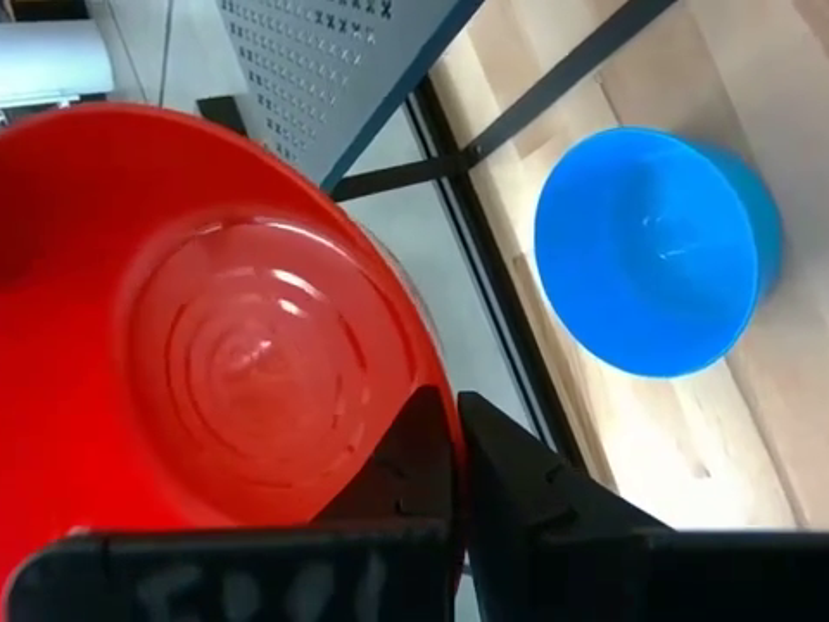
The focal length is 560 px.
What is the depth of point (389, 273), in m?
0.092
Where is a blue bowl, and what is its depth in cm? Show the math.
Pixel: (657, 234)
Opposite edges: (535, 220), (769, 287)
Span in pixels = √((769 − 535)² + (287 − 220)²) = 243 px
Real span ≈ 11.6 cm
Distance = focal length × real span ÷ span in pixels = 560 × 11.6 ÷ 243 = 26.7 cm
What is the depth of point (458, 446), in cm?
8.4
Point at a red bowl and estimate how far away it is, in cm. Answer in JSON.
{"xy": [158, 380], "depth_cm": 14.3}
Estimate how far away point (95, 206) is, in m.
0.120
